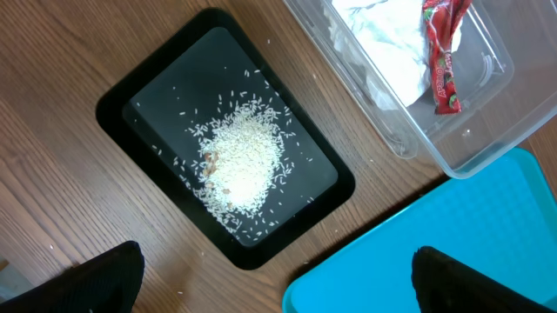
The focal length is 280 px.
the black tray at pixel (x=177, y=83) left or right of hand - Left.
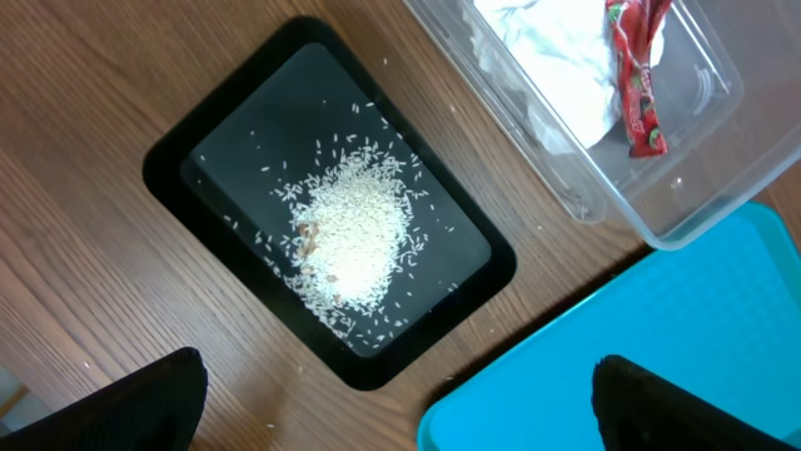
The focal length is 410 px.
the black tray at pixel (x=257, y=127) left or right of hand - Left.
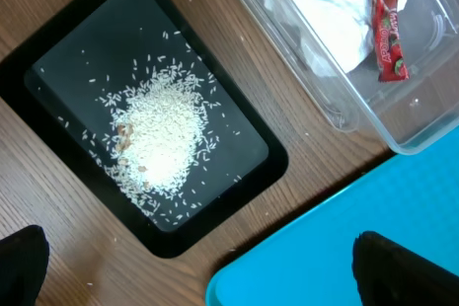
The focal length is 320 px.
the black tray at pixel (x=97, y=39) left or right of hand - Left.
